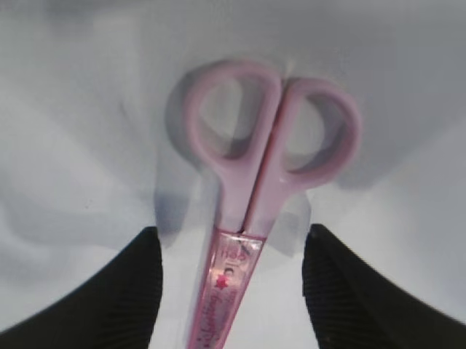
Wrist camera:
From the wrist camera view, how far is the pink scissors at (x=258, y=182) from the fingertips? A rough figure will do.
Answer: 24 mm.
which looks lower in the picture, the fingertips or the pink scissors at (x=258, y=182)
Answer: The fingertips.
